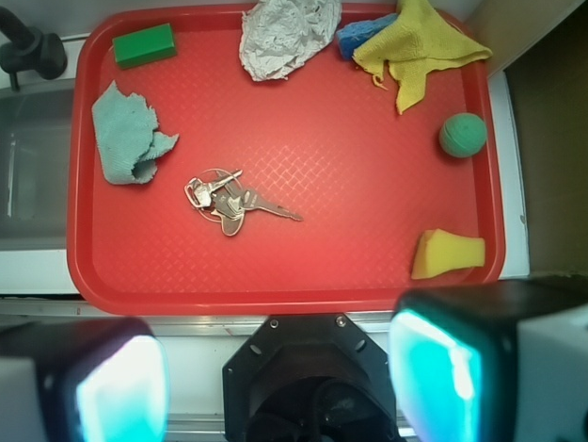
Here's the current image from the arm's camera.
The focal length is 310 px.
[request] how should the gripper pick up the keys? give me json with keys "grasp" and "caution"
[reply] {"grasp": "pinch the bunch near the ring from above", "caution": "they lie flat and can slide or dangle, so close slowly and lift gently"}
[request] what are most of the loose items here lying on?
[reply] a red plastic tray
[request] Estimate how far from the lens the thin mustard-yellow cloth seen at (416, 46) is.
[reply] 28.1 cm
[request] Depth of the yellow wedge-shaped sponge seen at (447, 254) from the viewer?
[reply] 28.9 cm
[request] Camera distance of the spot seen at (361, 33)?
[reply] 29.0 cm
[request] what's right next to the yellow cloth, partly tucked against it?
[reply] a crumpled blue thing
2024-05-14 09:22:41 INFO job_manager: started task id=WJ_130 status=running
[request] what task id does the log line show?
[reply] the task id in the log is WJ_130.
